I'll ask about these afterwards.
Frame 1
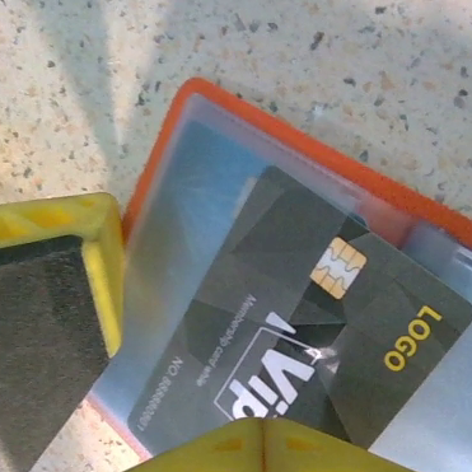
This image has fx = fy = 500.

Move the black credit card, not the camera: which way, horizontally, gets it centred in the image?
Left.

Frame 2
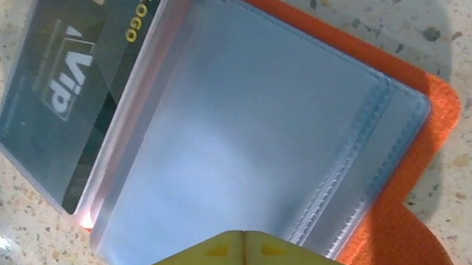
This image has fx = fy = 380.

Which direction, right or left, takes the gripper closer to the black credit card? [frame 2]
Left.

